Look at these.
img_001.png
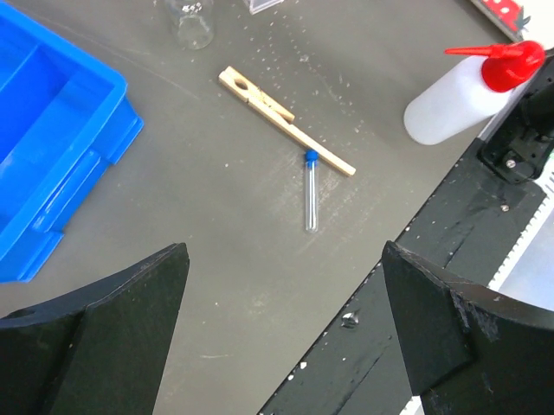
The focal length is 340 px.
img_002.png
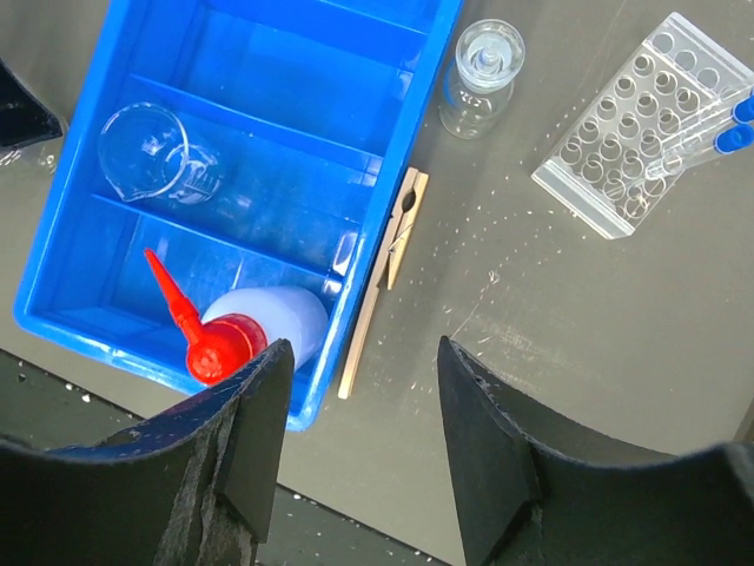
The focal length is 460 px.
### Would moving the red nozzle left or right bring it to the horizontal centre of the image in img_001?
left

